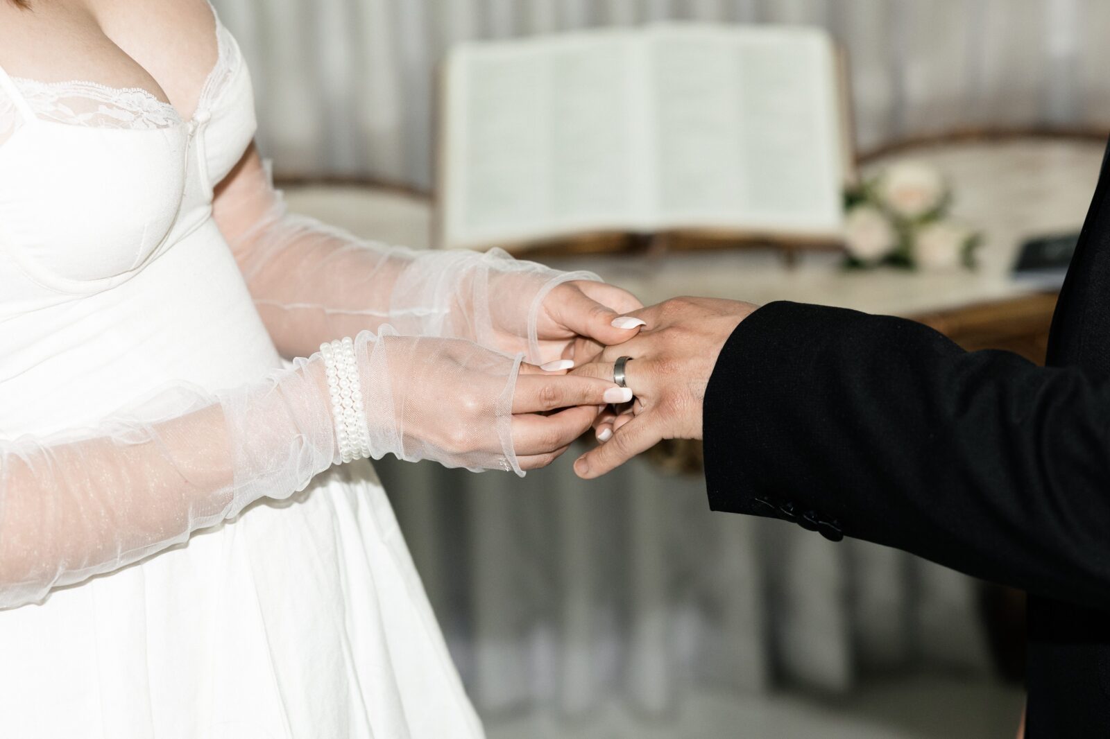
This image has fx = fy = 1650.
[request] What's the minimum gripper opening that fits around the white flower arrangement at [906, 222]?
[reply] That'd be about 0.5 feet.
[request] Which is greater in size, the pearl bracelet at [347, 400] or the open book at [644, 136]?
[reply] my pick is the open book
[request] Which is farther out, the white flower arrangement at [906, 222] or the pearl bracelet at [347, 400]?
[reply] My answer is the white flower arrangement.
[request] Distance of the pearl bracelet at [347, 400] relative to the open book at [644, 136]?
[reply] That's roughly 2.6 feet.
